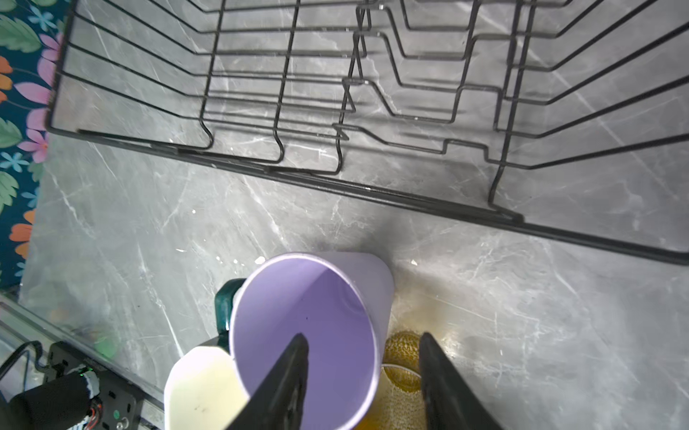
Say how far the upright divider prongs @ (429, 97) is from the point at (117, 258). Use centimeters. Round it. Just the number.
47

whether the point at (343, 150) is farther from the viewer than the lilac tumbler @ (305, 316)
yes

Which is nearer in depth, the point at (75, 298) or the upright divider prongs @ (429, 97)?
upright divider prongs @ (429, 97)

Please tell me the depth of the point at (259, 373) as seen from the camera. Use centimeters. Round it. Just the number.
14

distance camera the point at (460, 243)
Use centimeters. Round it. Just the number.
22

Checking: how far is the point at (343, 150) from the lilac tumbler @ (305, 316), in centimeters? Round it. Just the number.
16

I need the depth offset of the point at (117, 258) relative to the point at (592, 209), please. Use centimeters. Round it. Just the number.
16

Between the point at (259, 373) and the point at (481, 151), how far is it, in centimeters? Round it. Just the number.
23

